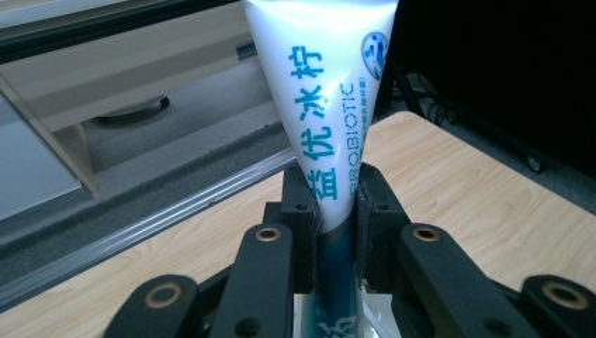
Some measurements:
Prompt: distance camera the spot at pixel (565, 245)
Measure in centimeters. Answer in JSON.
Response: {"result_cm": 35.6}

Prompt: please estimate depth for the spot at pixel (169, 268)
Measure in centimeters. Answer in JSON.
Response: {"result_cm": 37.8}

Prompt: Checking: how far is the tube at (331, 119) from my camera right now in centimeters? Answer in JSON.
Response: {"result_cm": 8.0}

